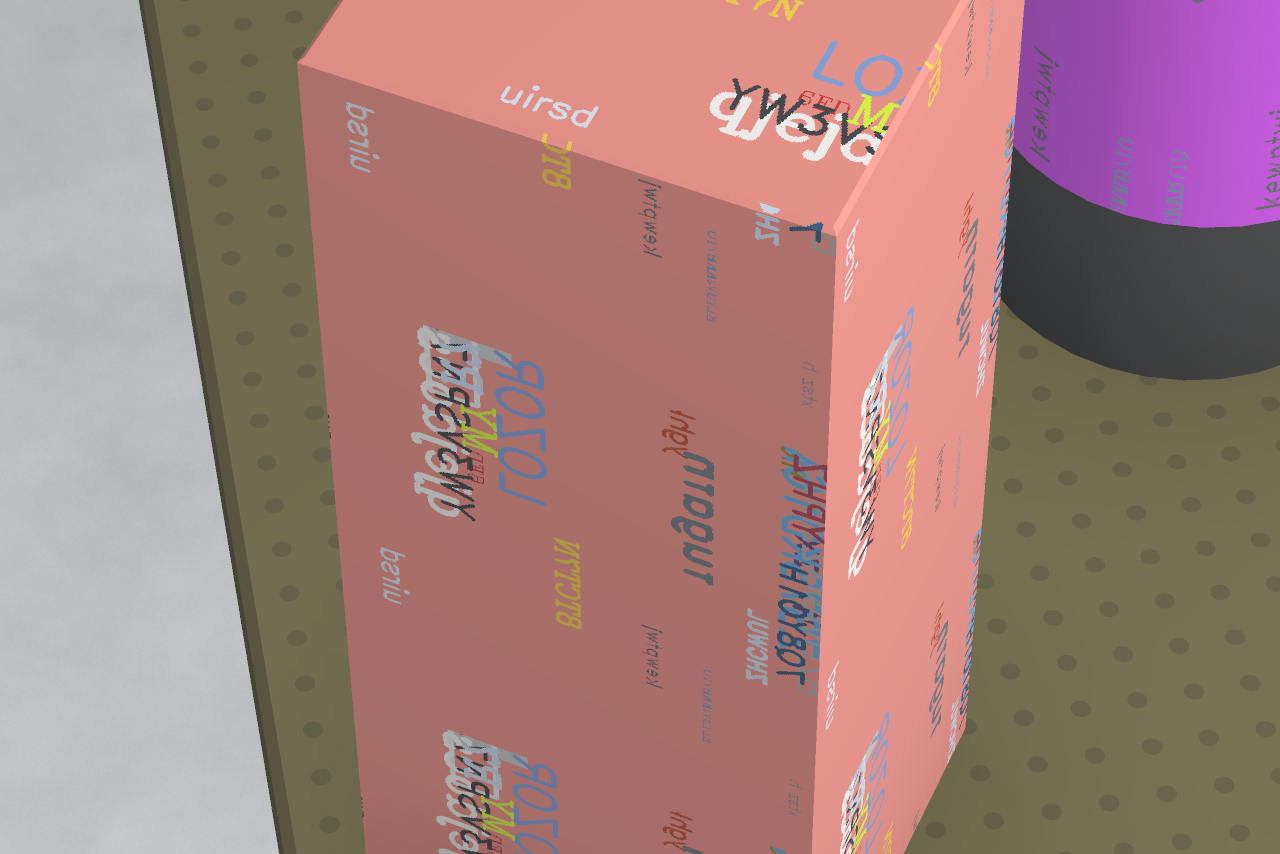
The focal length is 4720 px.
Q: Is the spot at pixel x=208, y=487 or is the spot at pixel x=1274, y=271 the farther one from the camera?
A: spot at pixel x=208, y=487
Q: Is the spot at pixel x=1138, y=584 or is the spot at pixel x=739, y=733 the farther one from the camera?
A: spot at pixel x=1138, y=584
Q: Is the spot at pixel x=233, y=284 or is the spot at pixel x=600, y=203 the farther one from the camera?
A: spot at pixel x=233, y=284
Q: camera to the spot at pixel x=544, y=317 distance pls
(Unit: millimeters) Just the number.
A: 628
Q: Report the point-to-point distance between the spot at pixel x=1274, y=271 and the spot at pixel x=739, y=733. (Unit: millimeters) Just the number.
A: 174
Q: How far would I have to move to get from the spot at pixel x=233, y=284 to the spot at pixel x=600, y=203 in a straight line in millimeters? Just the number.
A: 247
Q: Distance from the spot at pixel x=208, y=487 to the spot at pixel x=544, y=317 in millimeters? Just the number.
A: 1135
